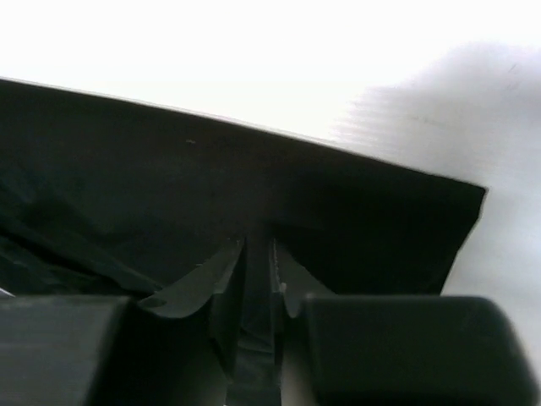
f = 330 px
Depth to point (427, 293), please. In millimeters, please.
Somewhere near 147 mm.
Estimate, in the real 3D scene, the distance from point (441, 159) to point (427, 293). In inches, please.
Just about 2.4 in.
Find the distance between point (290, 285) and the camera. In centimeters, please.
I'd estimate 8.9 cm.
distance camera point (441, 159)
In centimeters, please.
Point (441, 159) sits about 12.2 cm away.
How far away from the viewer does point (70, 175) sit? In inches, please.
It's 8.3 in away.
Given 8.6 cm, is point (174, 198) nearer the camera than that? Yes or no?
no
